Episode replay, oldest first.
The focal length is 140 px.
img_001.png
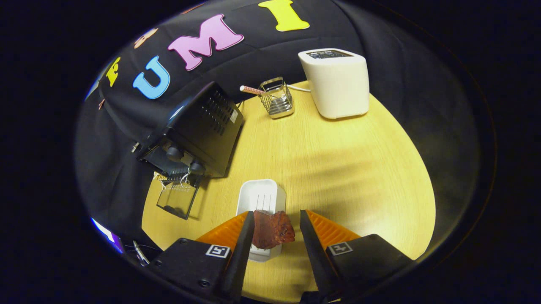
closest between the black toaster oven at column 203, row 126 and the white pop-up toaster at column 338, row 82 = the white pop-up toaster
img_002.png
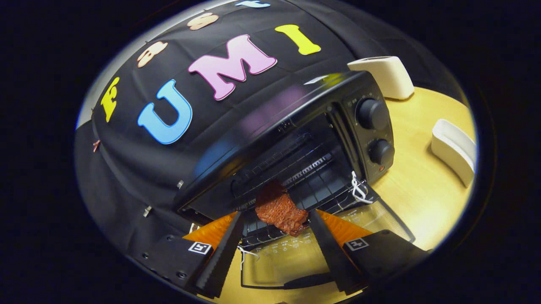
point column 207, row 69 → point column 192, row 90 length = 14 cm
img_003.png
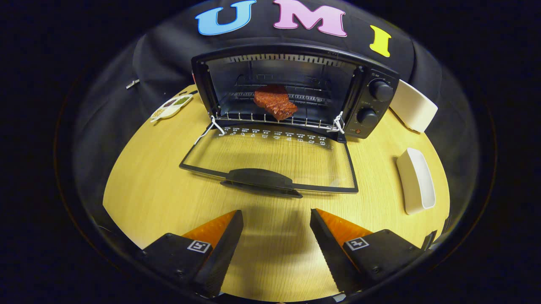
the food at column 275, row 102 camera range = 20 cm
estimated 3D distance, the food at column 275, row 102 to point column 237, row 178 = 14 cm
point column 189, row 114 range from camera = 34 cm
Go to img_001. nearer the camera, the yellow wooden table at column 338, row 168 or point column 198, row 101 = the yellow wooden table at column 338, row 168
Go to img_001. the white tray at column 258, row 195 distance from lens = 24 cm
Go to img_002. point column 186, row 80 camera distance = 46 cm
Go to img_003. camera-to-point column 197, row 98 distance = 41 cm
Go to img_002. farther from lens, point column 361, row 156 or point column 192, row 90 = point column 192, row 90
